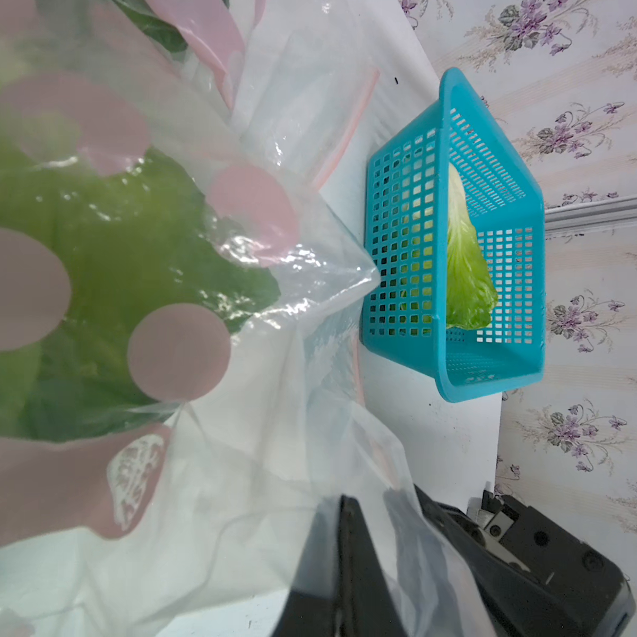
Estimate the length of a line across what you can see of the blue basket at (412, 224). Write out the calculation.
Physical size ≈ 25.7 cm
Opposite edges: (450, 401), (463, 75)
Size in the image = sqrt((463 - 450)^2 + (401 - 75)^2) = 326 px
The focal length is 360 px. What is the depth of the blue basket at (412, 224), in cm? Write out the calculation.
Distance from the camera = focal length * physical size / size in the image = 360 * 25.7 / 326 = 28.4 cm
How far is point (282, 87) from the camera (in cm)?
29.5
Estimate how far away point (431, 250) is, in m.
0.27
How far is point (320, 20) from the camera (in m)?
0.33
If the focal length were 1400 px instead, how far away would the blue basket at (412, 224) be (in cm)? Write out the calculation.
Distance from the camera = focal length * physical size / size in the image = 1400 * 25.7 / 326 = 110.4 cm
